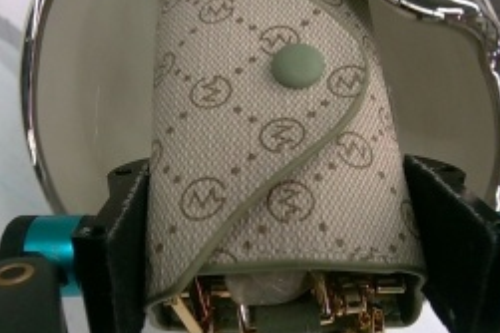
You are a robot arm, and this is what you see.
1. How wide is the sage-green snap button from the gripper's point of view in cm?
1 cm.
